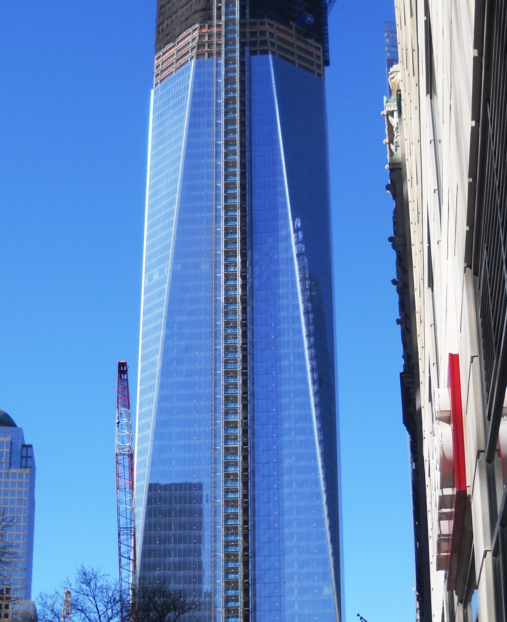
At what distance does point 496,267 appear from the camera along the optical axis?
7562 mm

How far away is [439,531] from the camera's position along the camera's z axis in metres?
14.4

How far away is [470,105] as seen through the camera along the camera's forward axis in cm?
758

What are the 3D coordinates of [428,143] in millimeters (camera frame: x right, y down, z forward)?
(2558, -2439, 16777)

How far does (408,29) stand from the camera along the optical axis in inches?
918

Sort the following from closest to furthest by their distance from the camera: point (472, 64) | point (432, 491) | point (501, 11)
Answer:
point (501, 11)
point (472, 64)
point (432, 491)

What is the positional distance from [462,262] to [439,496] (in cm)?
343

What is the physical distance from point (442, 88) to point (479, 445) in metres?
3.63

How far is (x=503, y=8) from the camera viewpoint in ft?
18.8

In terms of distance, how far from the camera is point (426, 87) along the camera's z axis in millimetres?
16031

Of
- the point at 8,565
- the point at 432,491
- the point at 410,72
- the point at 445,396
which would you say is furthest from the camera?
the point at 8,565

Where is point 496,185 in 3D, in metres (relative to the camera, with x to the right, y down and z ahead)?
(1.49, -0.77, 7.03)

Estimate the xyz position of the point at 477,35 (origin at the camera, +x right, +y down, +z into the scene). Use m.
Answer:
(1.31, -1.61, 6.73)

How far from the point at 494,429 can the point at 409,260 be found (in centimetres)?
4651

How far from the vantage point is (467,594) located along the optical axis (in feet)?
49.1

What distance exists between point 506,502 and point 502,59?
3.27 m

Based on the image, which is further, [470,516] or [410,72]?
[410,72]

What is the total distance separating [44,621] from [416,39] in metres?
47.5

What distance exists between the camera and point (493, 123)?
6750 millimetres

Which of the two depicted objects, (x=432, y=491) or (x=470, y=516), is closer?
(x=470, y=516)

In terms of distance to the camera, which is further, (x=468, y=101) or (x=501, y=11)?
(x=468, y=101)

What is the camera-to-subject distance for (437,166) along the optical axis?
14517 millimetres

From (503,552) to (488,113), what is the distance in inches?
128
